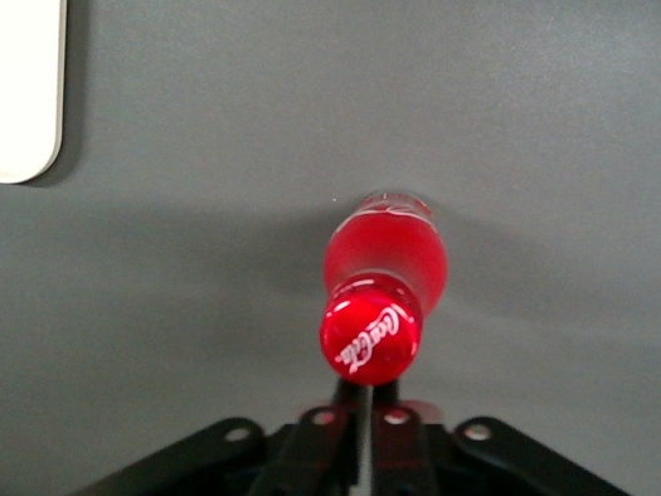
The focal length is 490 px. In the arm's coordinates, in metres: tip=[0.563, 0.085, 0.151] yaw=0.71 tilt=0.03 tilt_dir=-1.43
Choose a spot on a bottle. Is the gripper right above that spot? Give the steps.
Bottle: pixel (363, 322)
Going straight down, the gripper lands at: (385, 258)
Error right in the image ≈ 0.003 m
Error up in the image ≈ 0.033 m, ignoring height (the point only appears below the landing spot because of the viewpoint)
Image right, in the arm's axes = (cos(yaw), sin(yaw)) = (cos(0.71), sin(0.71)) = (0.758, 0.652)
Image up, in the arm's axes = (-sin(yaw), cos(yaw)) = (-0.652, 0.758)
Move = error right × image right + error up × image up = 0.003 × (0.758, 0.652) + 0.033 × (-0.652, 0.758) = (-0.019, 0.027) m
Target = tip + move = (0.563, 0.085) + (-0.019, 0.027) = (0.544, 0.112) m
Distance to move = √((-0.019)² + 0.027²) = 0.033 m
Lined up (within 0.02 m)? 0.033 ≥ 0.02, so no
